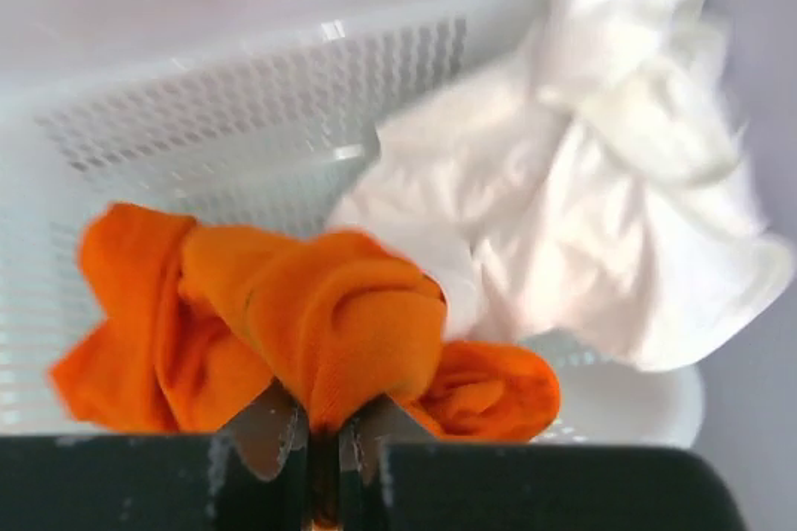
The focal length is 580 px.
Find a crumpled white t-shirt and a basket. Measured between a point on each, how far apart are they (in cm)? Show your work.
Crumpled white t-shirt: at (589, 210), depth: about 25.2 cm
Basket: at (217, 106), depth: about 33.0 cm
Offset in the image plane: about 18.9 cm
Depth offset = 33.0 - 25.2 = 7.8 cm
Distance = sqrt(offset in the image plane^2 + depth offset^2) = sqrt(18.9^2 + 7.8^2) = 20.4 cm
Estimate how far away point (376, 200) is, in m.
0.335
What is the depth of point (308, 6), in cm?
29.7
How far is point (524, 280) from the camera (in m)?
0.276
